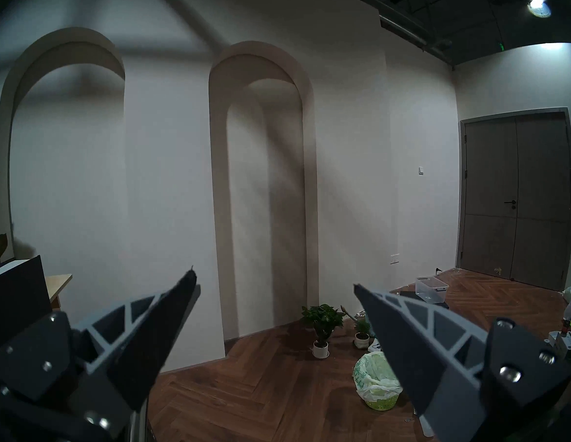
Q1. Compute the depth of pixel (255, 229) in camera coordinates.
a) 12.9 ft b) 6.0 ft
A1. b)

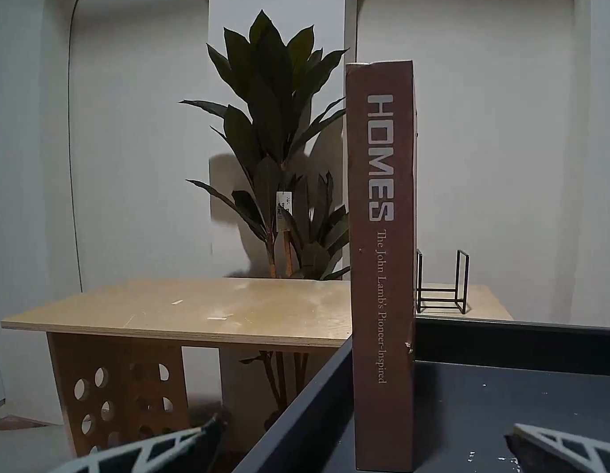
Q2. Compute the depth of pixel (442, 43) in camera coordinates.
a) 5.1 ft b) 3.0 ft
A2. a)

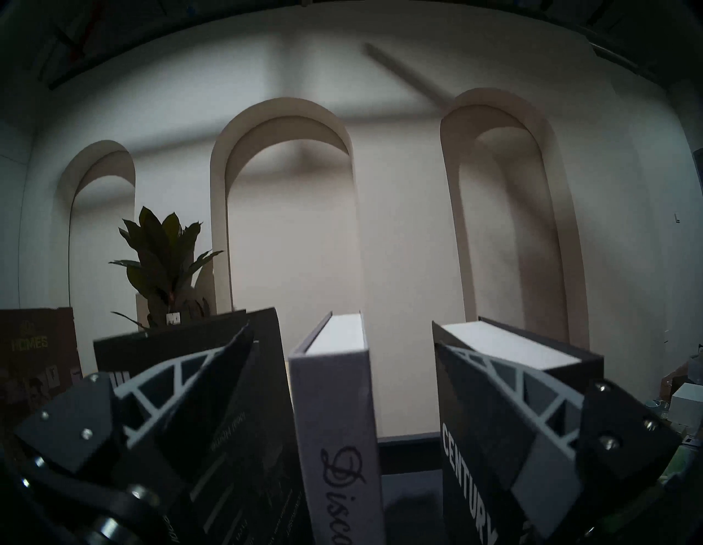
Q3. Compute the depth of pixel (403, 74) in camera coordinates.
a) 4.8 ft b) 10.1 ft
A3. a)

